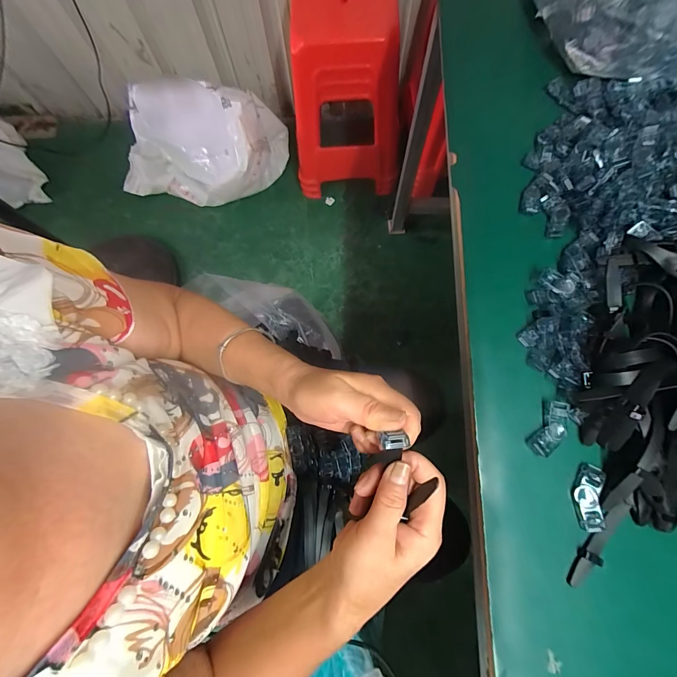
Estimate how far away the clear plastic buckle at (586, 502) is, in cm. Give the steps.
Edges: (588, 463), (587, 532)
Physical size ≈ 6.7 cm
Size in the image = √((588 − 587)² + (532 − 463)²) = 69 px
Focal length ≈ 320 px
Distance = focal length × physical size ÷ size in the image = 320 × 6.7 ÷ 69 = 31.1 cm
